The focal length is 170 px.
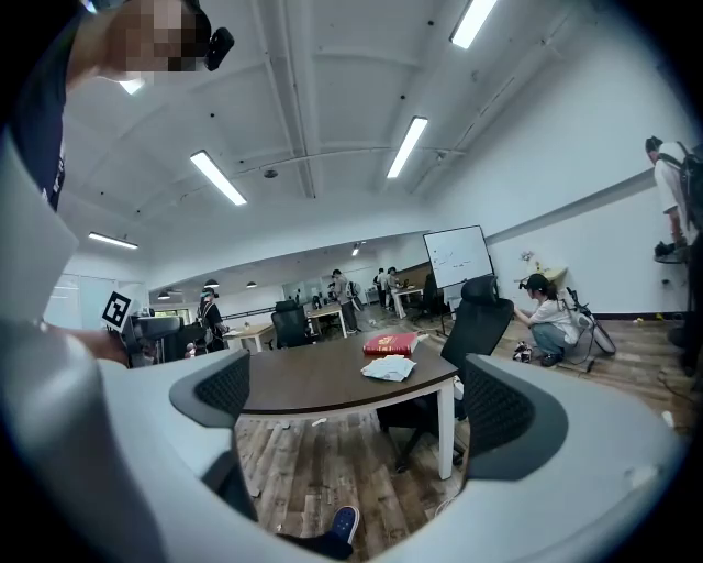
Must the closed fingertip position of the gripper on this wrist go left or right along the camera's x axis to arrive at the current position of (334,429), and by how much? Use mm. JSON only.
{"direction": "left", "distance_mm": 136}

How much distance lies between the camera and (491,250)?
255.3 cm

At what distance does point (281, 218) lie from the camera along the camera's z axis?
3.63 m

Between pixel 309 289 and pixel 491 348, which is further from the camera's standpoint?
pixel 309 289

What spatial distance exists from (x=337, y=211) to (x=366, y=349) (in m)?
3.50

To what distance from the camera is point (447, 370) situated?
0.52 meters

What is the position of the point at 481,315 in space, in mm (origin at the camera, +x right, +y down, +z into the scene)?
(782, 240, 832)

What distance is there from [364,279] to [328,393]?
190.04 inches

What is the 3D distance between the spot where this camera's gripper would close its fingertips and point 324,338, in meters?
4.44

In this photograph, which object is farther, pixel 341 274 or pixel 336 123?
pixel 341 274

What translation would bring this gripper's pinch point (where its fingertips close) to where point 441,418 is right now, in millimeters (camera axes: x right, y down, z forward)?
(387, 553, 415)

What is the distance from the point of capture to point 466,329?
92.4 centimetres

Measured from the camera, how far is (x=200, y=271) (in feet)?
10.76

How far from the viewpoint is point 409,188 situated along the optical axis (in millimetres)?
3951

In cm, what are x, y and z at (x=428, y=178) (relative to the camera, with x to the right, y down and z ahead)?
(179.3, -221.8, 331.2)

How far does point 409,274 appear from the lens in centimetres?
556.8

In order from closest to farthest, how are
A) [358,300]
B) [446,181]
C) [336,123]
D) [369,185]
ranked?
[336,123]
[446,181]
[369,185]
[358,300]

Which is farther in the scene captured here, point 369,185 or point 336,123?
point 369,185

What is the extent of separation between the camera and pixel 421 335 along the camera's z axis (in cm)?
286.4

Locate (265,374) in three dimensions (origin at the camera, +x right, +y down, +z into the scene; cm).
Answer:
(-49.2, 57.1, 80.9)

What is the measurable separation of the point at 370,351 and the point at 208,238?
4633mm

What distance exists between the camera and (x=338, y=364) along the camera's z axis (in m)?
0.82

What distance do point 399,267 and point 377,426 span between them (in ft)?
15.99

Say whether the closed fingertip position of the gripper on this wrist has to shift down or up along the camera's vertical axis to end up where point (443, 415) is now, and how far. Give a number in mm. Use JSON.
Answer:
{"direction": "down", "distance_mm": 521}

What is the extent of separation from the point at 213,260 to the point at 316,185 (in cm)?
303.9

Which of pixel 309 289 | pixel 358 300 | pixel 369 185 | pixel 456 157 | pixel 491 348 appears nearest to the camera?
pixel 491 348

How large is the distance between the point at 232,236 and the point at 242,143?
7.206 ft
